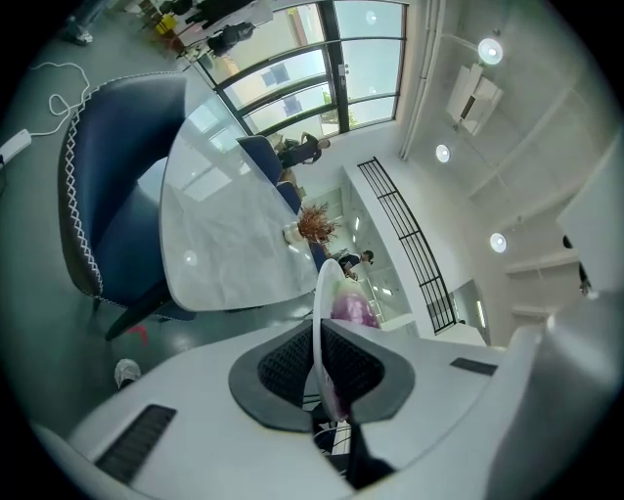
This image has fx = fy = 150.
Is the gap between the camera and the spot at 428,285 smaller than 600 centimetres? (Y/N)

Y.

distance from camera to the spot at 265,266, in cm?

42 centimetres.

Compute the norm of the vector from the spot at 218,135 to the spot at 428,285. Answer in cm.

497 centimetres.

The spot at 409,195 is it farther from camera than the spot at 218,135? (Y/N)

Y.

